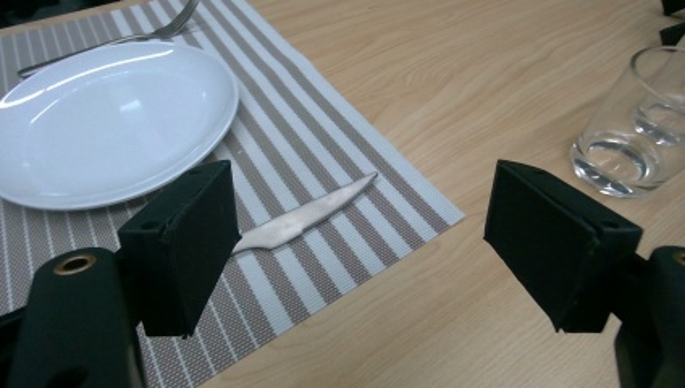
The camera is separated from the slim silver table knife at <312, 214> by 25 cm.
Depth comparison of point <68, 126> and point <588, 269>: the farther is point <68, 126>.
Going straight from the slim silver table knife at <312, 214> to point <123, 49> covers 27 cm.
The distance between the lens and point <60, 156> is 28 cm.
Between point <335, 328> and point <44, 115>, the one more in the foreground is point <335, 328>.
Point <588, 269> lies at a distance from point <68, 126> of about 37 cm.
